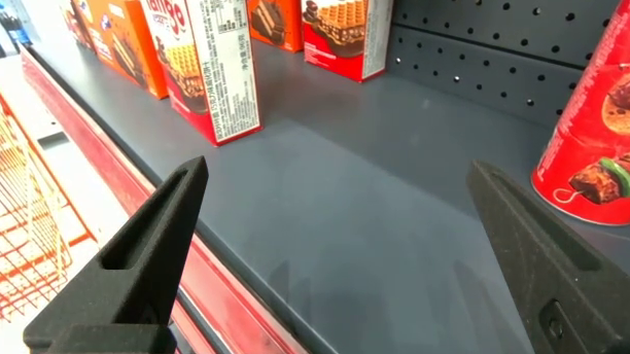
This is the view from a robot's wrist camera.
Prompt: I'm trying to figure out if point (x=261, y=129) or point (x=321, y=256) is closer to the camera. Which?
Response: Point (x=321, y=256).

Prompt: 0.1 m: is point (x=461, y=302) farther than that from the camera? Reply YES or NO.
Response: YES.

Prompt: the depth at point (x=555, y=311)? I need it in m.
Response: 0.077 m.

Prompt: Could you estimate how far point (x=253, y=170) is from the camera? I need it in m.
Response: 0.293 m.

Prompt: Estimate the distance that separates point (x=625, y=73) and point (x=261, y=129). I need it in m.
Response: 0.274 m.

